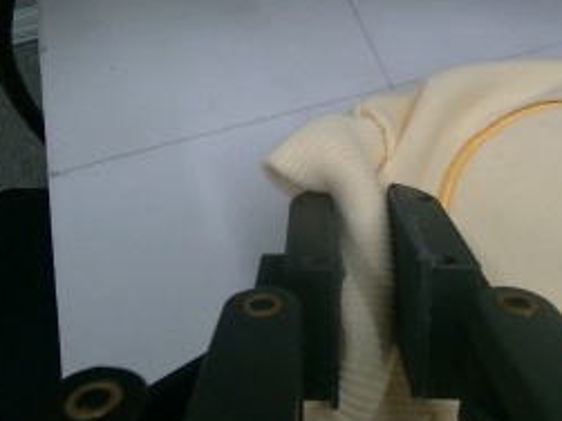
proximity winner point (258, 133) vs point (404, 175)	Point (404, 175)
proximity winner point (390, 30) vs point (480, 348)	Point (480, 348)
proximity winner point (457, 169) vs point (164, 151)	Point (457, 169)
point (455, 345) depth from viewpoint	2.9 inches
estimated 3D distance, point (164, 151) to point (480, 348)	4.4 inches
